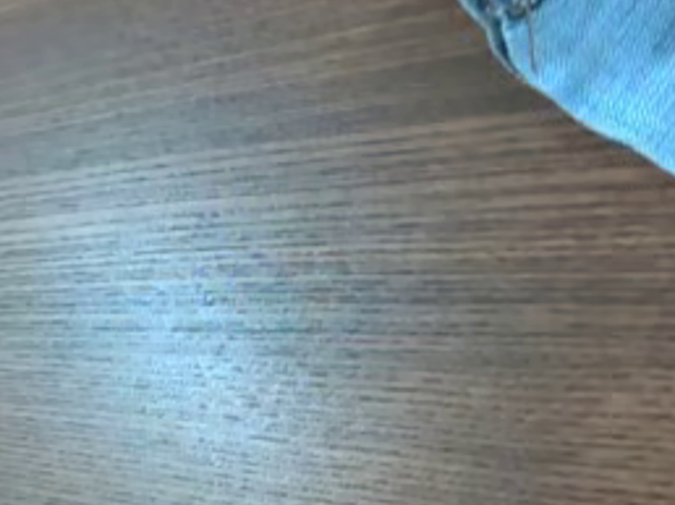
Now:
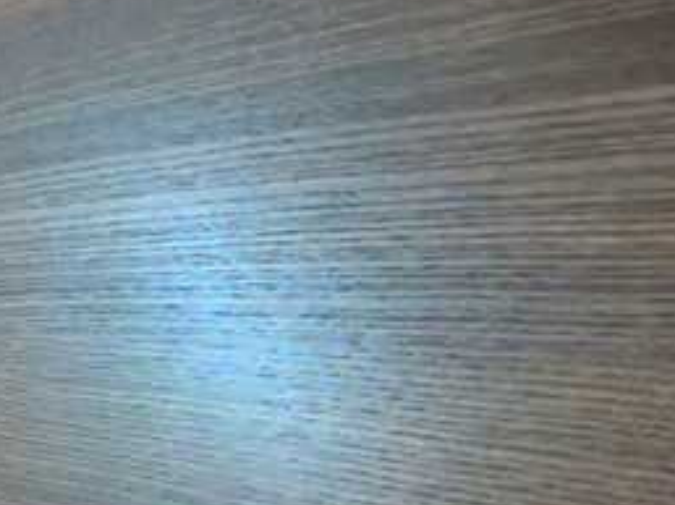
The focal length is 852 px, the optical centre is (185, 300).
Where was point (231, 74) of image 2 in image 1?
[111, 103]
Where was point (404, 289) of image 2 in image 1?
[260, 303]
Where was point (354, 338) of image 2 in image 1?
[218, 350]
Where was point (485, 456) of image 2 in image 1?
[329, 457]
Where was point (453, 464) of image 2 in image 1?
[302, 465]
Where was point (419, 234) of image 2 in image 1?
[274, 252]
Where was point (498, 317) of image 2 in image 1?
[340, 328]
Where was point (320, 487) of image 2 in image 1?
[188, 491]
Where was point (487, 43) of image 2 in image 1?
[331, 77]
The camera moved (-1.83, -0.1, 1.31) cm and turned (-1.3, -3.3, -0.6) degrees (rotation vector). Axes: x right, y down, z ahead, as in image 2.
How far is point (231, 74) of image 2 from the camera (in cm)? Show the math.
In image 1: (111, 103)
Lens distortion: small
Corrected for the turn = (111, 103) rotated by (1.3, 3.3, 0.6) degrees = (162, 83)
Disparity in x = 162 - 231 = -69 px
Pixels from centre = 162 - 185 = -23 px
Depth = (focal length * move right - pixels from centre * move ahead) / disparity = (852 * (-1.83) - (-23) * 1.31) / (-69) = (-1559.16 - (-30.13)) / (-69) = -1529.03 / (-69) = 22.2 cm
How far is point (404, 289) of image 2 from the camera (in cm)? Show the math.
In image 1: (260, 303)
Lens distortion: small
Corrected for the turn = (260, 303) rotated by (1.3, 3.3, 0.6) degrees = (310, 285)
Disparity in x = 310 - 404 = -94 px
Pixels from centre = 310 - 185 = 125 px
Depth = (focal length * move right - pixels from centre * move ahead) / disparity = (852 * (-1.83) - 125 * 1.31) / (-94) = (-1559.16 - 163.75) / (-94) = -1722.91 / (-94) = 18.3 cm
